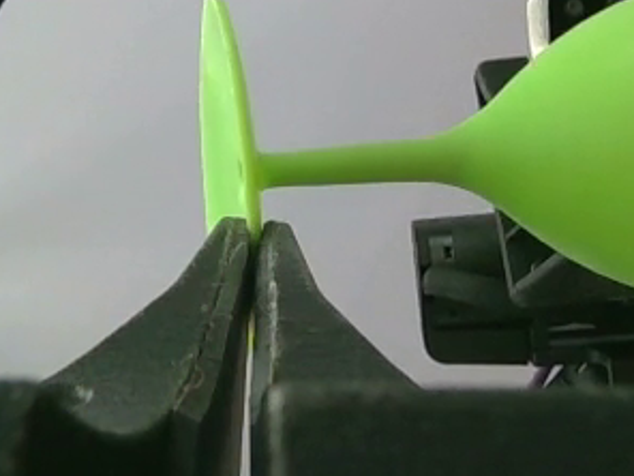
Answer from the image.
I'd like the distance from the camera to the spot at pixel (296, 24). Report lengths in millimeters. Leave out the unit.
701

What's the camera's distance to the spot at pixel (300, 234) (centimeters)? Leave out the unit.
73.4

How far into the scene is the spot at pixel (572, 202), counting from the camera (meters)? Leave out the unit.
0.166

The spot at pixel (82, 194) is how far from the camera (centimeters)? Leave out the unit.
75.3

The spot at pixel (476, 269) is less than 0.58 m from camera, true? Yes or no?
yes

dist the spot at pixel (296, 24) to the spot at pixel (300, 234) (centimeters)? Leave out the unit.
18.2

